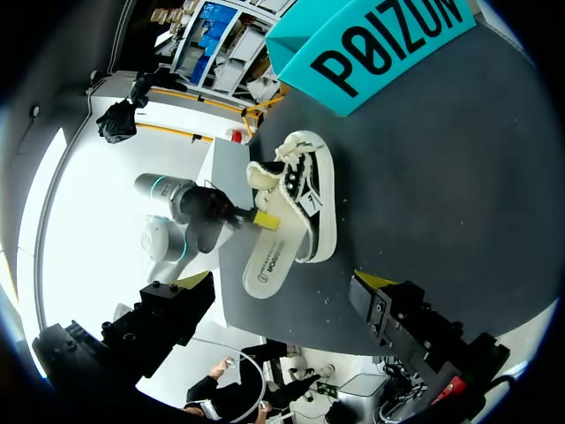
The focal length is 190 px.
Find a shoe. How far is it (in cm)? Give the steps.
Pixel: (301, 171)
Endpoints: (275, 152), (336, 238)
Size in pixels = √((336 − 275)² + (238 − 152)²) = 105 px
Real size ≈ 18.5 cm
Distance from the camera = focal length × real size / size in pixels = 190 × 18.5 / 105 = 33.5 cm
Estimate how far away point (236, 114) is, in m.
2.138
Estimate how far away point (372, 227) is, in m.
0.249
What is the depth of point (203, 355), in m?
1.232
